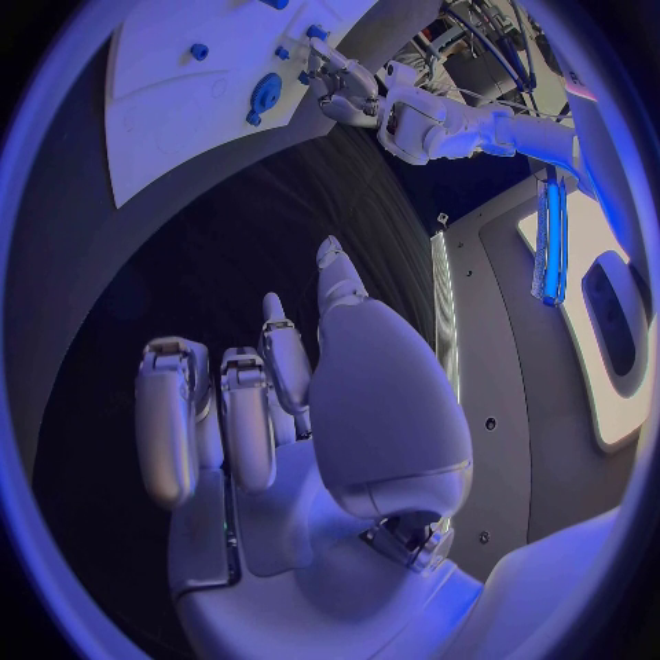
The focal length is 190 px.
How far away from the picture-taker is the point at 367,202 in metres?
1.286

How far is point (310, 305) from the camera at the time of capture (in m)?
0.672

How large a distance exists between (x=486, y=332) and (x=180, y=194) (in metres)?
1.973

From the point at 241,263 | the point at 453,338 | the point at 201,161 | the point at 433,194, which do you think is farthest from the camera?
the point at 433,194

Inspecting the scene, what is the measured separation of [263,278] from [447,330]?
1.729m

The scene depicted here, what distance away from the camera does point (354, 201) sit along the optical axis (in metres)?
1.130

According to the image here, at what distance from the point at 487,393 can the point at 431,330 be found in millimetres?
705

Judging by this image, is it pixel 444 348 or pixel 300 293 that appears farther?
pixel 444 348

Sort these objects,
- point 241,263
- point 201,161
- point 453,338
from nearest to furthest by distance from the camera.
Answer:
point 201,161 < point 241,263 < point 453,338

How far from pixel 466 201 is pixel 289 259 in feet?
10.302

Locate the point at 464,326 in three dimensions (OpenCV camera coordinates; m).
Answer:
(1.342, -0.028, 1.486)

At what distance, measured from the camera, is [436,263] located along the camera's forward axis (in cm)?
225.4

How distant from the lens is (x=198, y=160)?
19.7cm

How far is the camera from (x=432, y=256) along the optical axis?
243.3cm

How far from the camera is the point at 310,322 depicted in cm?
65.8

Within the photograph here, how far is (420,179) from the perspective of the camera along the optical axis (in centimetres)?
224.9

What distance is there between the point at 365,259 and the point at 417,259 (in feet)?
3.686

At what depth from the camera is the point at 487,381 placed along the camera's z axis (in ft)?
3.533

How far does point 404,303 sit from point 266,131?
1242 mm

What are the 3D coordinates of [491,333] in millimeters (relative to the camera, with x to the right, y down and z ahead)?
(1446, 23, 1218)

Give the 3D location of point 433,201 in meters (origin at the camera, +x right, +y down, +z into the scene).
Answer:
(1.737, -1.644, 2.376)

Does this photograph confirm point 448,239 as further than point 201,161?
Yes

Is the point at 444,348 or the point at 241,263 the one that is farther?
the point at 444,348
